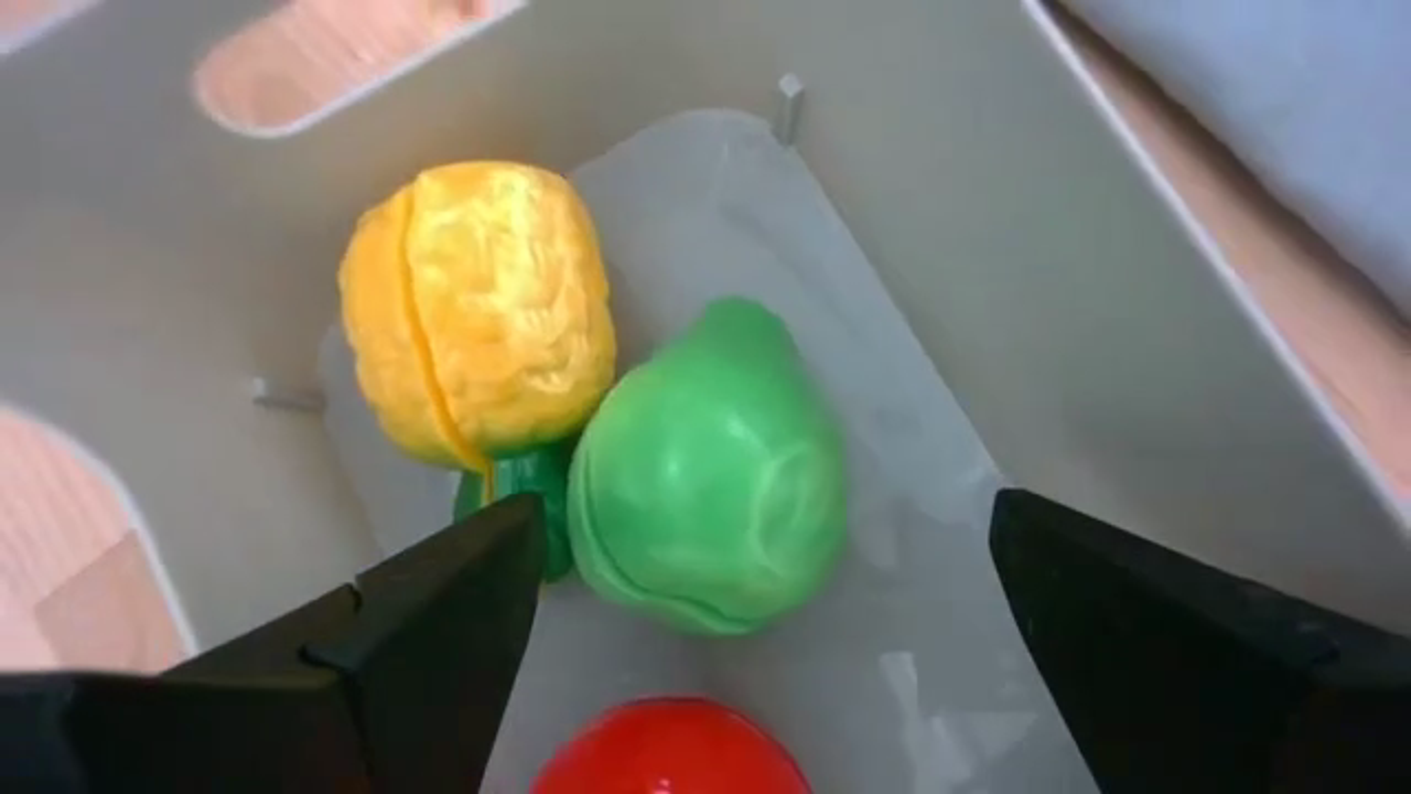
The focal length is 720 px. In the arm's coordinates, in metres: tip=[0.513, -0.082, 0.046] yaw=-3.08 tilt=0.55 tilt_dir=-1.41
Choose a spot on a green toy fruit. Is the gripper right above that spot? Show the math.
Green toy fruit: at (708, 481)
Where the gripper would land: (776, 528)
Error right in the image: about -0.010 m
Error up in the image: about 0.006 m
Image right, in the arm's axes = (cos(yaw), sin(yaw)) = (cos(-3.08), sin(-3.08)) = (-0.998, -0.062)
Image up, in the arm's axes = (-sin(yaw), cos(yaw)) = (0.062, -0.998)
Move = error right * image right + error up * image up = -0.010 * (-0.998, -0.062) + 0.006 * (0.062, -0.998) = (0.010, -0.005) m
New position = tip + move = (0.513, -0.082) + (0.010, -0.005) = (0.523, -0.087) m
Distance to move = sqrt(0.010^2 + (-0.005)^2) = 0.011 m
Lined up (within 0.02 m)? 0.011 < 0.02, so yes
